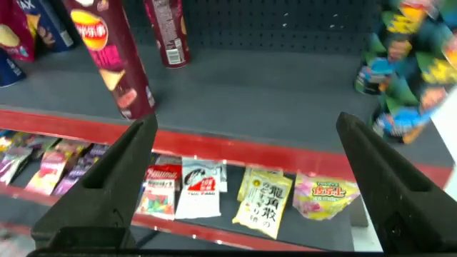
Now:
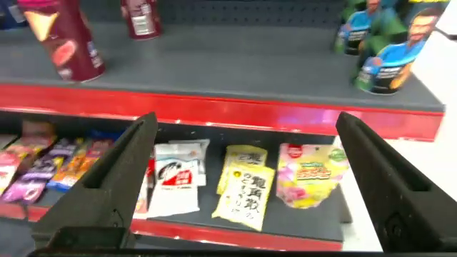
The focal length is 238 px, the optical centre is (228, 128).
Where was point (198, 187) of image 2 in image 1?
[220, 193]
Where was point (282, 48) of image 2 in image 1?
[303, 82]
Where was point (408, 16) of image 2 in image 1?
[419, 89]
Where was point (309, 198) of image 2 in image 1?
[323, 211]
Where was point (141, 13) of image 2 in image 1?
[174, 46]
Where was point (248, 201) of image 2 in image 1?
[265, 210]
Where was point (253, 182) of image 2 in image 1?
[271, 191]
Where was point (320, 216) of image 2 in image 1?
[332, 229]
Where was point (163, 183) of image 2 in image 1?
[188, 188]
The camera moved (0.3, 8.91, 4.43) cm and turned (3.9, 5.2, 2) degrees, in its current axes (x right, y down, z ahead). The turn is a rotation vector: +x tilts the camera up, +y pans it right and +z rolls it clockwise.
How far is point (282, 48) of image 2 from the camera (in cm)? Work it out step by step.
Same point in image 1: (303, 82)
Lens distortion: small
Without the rotation = (303, 82) rotated by (-3.9, -5.2, -2) degrees = (278, 97)
Shift in y = 97 - 48 = 49 px
Pixels from centre = 97 - 128 = -31 px
Depth = (focal length * move down - pixels from centre * move ahead) / shift = (238 * 8.91 - (-31) * 4.43) / 49 = (2120.58 - (-137.33)) / 49 = 2257.91 / 49 = 46.1 cm
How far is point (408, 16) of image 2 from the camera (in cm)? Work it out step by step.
Same point in image 1: (419, 89)
Lens distortion: small
Without the rotation = (419, 89) rotated by (-3.9, -5.2, -2) degrees = (383, 102)
Shift in y = 102 - 16 = 86 px
Pixels from centre = 102 - 128 = -26 px
Depth = (focal length * move down - pixels from centre * move ahead) / shift = (238 * 8.91 - (-26) * 4.43) / 86 = (2120.58 - (-115.18)) / 86 = 2235.76 / 86 = 26.0 cm
